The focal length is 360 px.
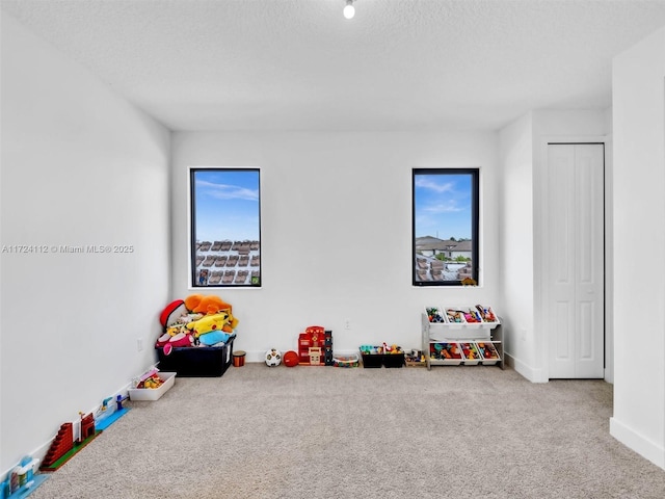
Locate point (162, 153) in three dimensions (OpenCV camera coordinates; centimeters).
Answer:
(-179, -102, 376)

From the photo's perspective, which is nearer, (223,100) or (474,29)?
(474,29)

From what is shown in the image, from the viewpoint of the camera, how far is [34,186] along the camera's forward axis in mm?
2111

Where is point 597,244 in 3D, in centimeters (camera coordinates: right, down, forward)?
(250, -4, 334)

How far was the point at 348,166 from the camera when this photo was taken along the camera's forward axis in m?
4.00

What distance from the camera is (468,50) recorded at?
7.70 feet

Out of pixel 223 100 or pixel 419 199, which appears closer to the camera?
pixel 223 100

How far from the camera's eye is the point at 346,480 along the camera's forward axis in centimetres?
193

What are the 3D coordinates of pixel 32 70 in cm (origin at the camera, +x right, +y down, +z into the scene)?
(-177, -106, 210)

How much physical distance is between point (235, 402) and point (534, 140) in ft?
11.7

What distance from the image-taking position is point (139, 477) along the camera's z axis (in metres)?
1.99

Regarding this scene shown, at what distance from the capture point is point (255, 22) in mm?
2035

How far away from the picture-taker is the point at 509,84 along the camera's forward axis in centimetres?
286

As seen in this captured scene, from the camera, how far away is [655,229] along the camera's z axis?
2117 millimetres

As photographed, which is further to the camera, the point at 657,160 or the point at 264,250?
the point at 264,250

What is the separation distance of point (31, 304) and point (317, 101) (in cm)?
254

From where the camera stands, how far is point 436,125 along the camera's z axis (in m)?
3.79

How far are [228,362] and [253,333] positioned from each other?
0.41 m

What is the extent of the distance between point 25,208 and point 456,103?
3.31 meters

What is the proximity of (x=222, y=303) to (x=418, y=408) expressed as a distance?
2.27 metres

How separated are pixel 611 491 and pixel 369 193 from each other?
3.05m

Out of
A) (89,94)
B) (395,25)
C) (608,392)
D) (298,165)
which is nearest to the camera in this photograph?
(395,25)

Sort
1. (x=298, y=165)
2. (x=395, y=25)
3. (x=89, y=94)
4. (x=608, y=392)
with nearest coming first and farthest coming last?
(x=395, y=25) < (x=89, y=94) < (x=608, y=392) < (x=298, y=165)
